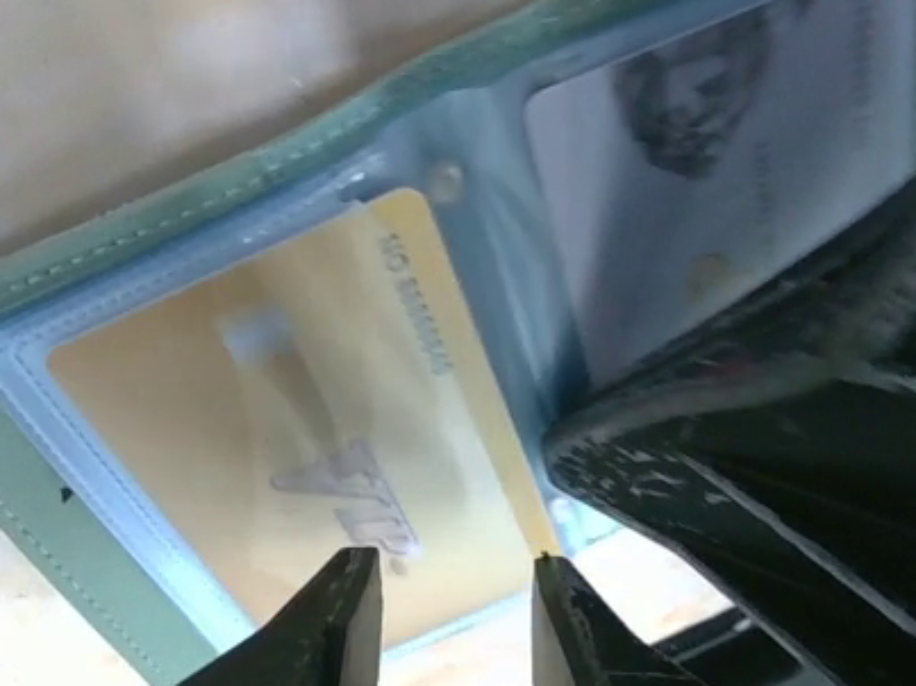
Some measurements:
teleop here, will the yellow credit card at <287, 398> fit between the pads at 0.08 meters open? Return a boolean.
True
